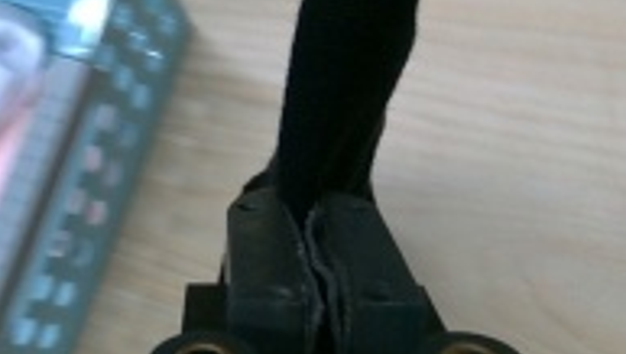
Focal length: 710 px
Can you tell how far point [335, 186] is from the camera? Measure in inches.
4.5
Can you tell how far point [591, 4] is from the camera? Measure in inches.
10.1
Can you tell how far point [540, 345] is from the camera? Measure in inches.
8.9
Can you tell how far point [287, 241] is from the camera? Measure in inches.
3.7
